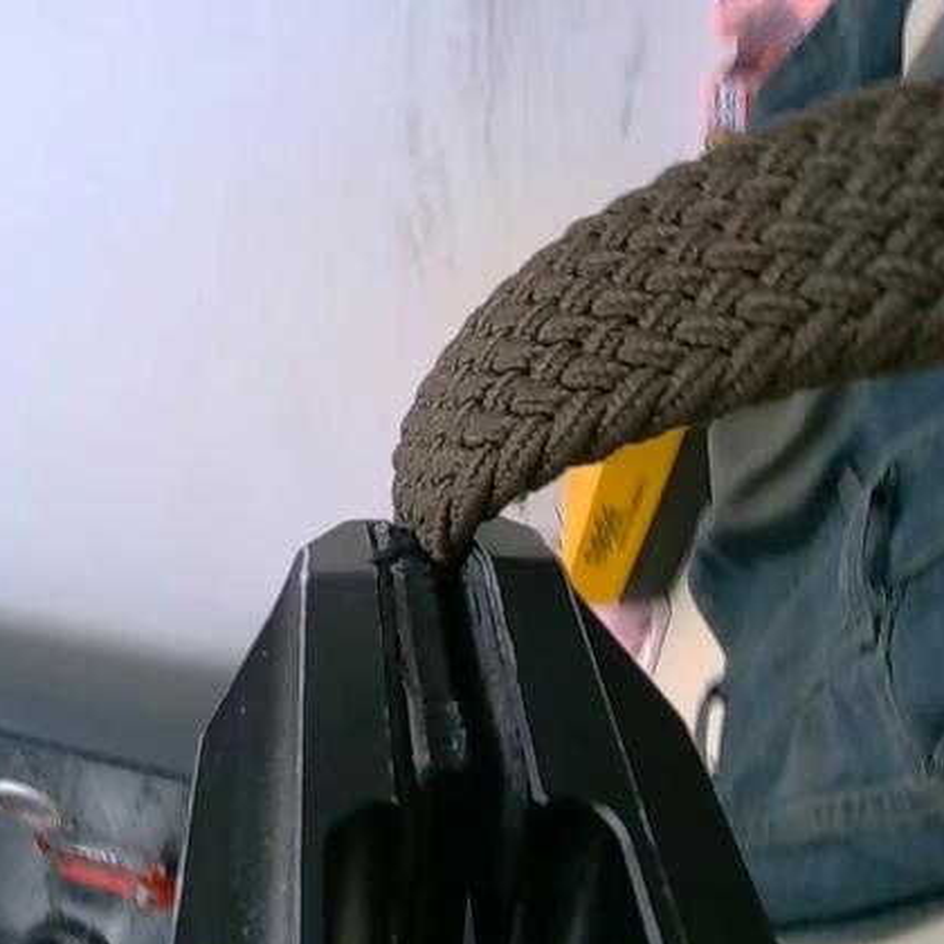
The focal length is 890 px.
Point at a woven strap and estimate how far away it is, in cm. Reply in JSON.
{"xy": [904, 225], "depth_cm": 6.2}
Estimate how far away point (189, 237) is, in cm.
69.3
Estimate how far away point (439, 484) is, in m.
0.079
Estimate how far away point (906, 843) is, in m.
0.253
